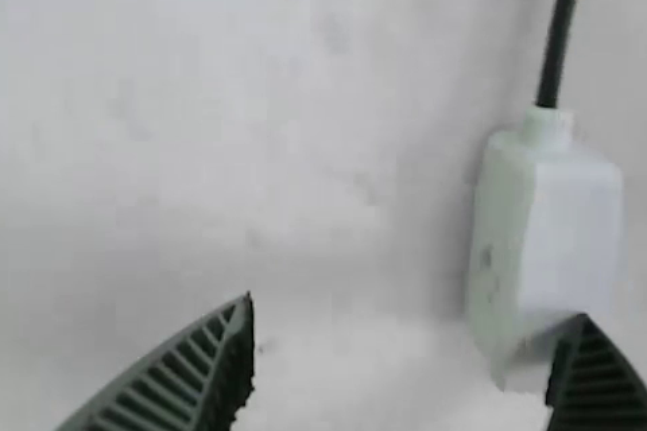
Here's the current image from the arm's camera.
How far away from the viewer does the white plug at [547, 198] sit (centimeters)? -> 11.2cm
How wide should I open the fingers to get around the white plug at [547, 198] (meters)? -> 0.028m
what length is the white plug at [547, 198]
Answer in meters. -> 0.054m
